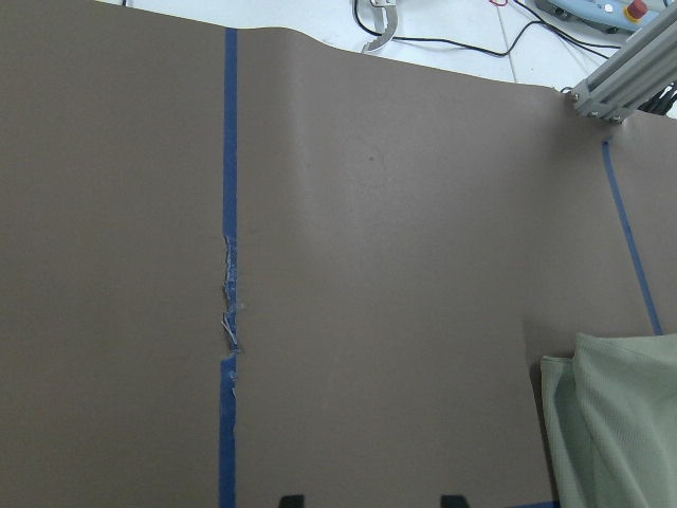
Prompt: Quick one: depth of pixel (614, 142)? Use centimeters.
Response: 54.0 centimeters

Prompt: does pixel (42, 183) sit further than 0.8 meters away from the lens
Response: no

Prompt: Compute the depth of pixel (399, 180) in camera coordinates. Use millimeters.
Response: 424 millimeters

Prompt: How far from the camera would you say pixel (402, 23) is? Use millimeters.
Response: 660 millimeters

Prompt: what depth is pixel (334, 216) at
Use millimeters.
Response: 390 millimeters

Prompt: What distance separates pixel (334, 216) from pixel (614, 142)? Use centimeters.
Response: 35.3 centimeters

